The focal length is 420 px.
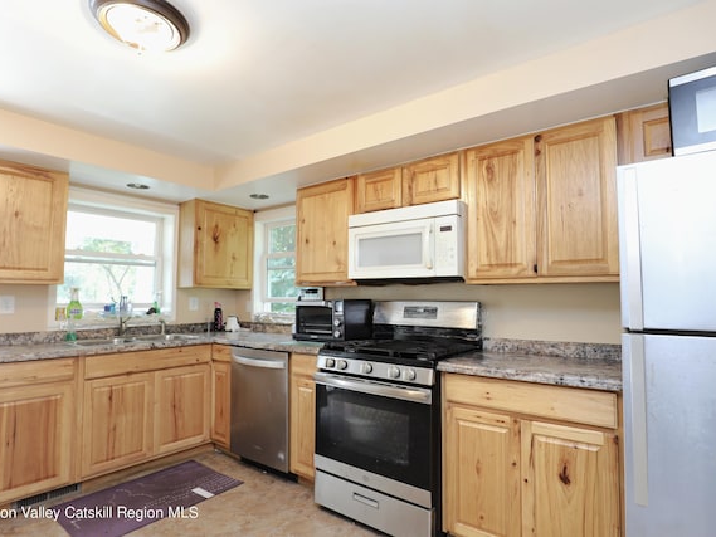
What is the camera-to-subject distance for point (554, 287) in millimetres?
2300

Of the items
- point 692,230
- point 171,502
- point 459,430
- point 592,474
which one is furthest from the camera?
point 171,502

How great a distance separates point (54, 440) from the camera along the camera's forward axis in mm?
2486

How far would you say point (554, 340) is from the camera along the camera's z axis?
2.27 m

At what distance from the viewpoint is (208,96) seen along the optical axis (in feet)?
7.25

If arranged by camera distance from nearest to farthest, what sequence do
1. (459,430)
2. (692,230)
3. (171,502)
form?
(692,230) → (459,430) → (171,502)

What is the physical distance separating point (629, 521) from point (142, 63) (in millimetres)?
2651

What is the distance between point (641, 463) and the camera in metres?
1.35

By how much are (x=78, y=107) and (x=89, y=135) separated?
42 cm

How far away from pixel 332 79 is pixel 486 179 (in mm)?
969

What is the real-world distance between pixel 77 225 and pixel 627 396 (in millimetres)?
3757

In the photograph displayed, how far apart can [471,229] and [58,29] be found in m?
2.07

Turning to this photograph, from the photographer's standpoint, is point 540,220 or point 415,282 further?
point 415,282

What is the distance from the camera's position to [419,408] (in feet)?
6.61

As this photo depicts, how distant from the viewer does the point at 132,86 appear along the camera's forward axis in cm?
211

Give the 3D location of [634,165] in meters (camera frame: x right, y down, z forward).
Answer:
(0.96, -0.36, 1.42)

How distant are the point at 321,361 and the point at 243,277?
184 cm

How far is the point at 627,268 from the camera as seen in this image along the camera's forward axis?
1404mm

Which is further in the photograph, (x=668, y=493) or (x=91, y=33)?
(x=91, y=33)

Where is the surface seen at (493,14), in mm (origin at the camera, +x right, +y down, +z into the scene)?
(514, -959, 1561)

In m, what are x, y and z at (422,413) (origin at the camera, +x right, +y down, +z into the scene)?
(0.31, 0.70, 2.01)

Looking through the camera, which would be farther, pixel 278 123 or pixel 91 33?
pixel 278 123

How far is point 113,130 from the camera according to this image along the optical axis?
8.70ft
